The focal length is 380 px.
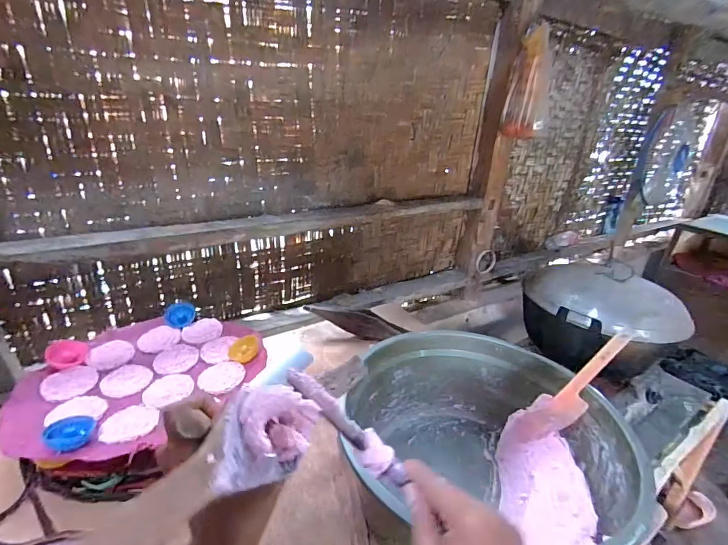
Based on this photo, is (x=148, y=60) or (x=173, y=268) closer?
(x=148, y=60)

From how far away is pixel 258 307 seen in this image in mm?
1056

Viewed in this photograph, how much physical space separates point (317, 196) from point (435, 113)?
425 mm

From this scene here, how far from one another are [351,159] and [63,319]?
2.578ft

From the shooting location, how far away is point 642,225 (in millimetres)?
1941

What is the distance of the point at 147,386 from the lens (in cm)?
67.8

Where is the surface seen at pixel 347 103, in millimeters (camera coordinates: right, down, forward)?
(-43, -440, 996)

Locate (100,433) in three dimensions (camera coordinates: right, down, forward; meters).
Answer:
(-0.387, 0.237, 0.564)

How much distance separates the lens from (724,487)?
1.434m

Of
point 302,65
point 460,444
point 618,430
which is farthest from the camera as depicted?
point 302,65

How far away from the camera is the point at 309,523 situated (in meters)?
0.558

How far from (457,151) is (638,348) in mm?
774

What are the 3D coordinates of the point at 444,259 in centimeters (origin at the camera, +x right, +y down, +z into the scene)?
(28.8, -4.7, 137.5)

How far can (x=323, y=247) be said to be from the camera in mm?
1102

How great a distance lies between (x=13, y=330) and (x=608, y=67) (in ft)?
6.110

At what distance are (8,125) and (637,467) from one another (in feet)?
3.804

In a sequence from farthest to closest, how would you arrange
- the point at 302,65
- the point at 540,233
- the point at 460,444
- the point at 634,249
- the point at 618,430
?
the point at 634,249 → the point at 540,233 → the point at 302,65 → the point at 460,444 → the point at 618,430

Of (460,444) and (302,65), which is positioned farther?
(302,65)

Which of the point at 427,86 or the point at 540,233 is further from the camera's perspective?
the point at 540,233

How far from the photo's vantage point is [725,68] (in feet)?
5.355

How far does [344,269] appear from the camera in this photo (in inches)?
46.55

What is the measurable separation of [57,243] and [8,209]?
109 mm

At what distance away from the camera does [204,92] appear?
2.798 ft
